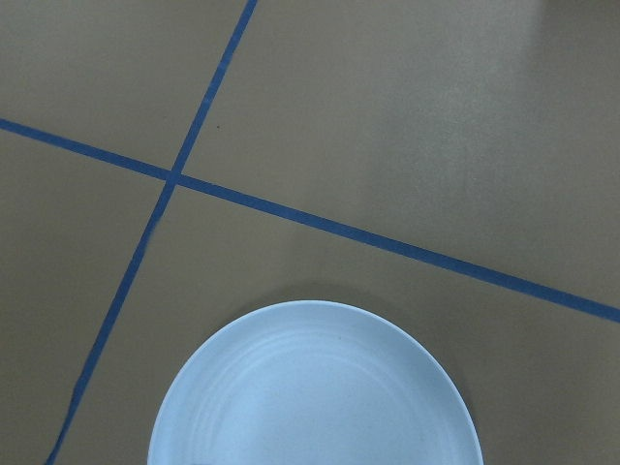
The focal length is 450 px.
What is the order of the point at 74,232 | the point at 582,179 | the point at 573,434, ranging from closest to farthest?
the point at 573,434
the point at 582,179
the point at 74,232

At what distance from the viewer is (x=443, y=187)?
0.364 metres

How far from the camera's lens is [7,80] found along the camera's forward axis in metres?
0.446

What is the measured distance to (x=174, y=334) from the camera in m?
0.362

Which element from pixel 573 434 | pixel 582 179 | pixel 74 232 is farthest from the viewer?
pixel 74 232

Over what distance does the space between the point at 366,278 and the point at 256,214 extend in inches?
4.19

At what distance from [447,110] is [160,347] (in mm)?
307

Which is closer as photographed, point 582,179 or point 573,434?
point 573,434

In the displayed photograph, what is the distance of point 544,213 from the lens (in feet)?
1.146

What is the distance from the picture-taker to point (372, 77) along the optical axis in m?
0.393

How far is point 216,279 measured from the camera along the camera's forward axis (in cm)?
36.9

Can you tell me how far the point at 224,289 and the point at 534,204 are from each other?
0.840 ft

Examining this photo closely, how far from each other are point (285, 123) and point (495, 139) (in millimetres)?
177

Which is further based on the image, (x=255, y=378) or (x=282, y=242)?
(x=282, y=242)

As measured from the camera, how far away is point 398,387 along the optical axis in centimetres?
32.8

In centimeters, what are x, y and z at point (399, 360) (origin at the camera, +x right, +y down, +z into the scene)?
(6.4, 9.4, 32.5)

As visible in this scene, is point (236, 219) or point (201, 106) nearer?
point (236, 219)

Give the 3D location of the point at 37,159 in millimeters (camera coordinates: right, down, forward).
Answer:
(-256, -67, 417)

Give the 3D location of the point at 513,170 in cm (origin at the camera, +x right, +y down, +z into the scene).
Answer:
(16.3, -4.9, 36.0)

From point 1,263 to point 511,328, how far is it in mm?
431

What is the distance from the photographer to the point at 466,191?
36.1cm

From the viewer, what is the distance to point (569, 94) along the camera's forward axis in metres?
0.368

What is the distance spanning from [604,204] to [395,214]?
0.160 metres
